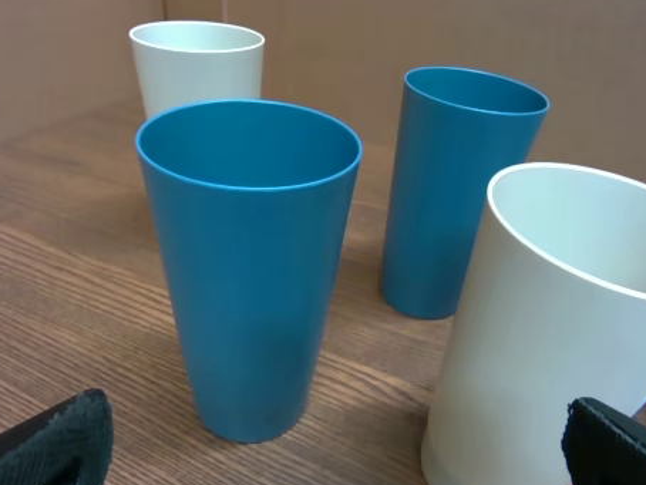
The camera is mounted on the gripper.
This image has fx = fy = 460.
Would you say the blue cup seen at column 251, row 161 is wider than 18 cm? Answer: no
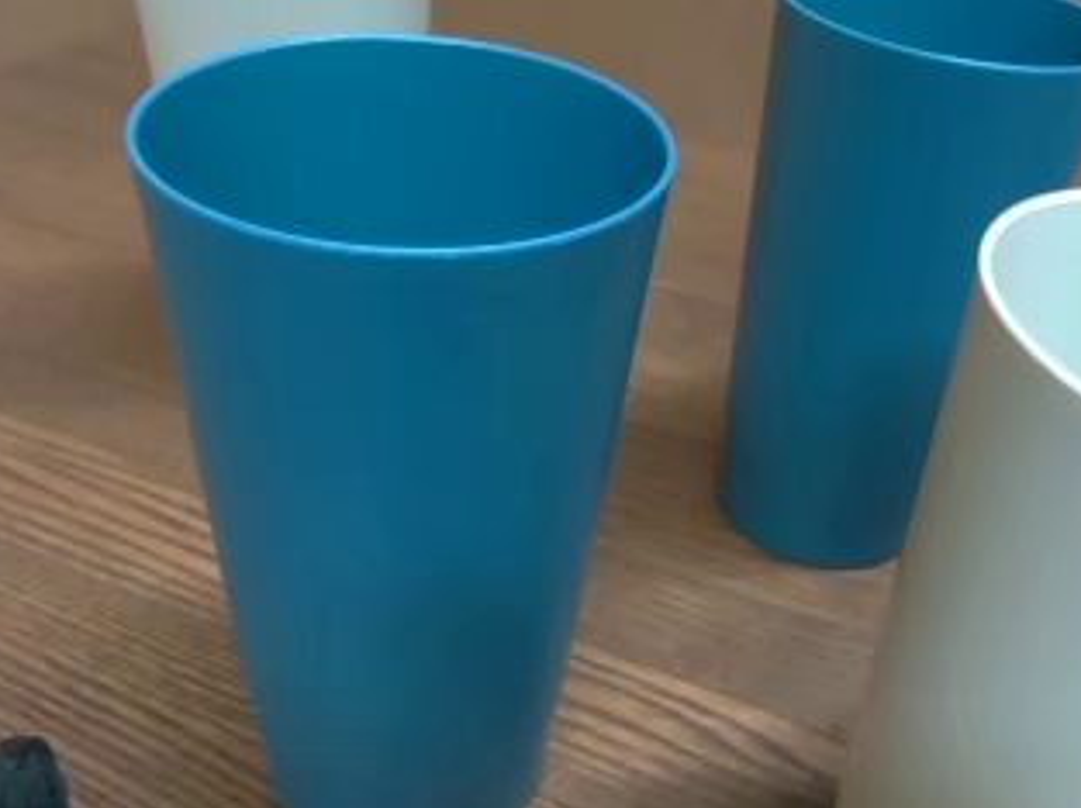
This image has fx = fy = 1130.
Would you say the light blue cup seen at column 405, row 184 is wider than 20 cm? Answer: no
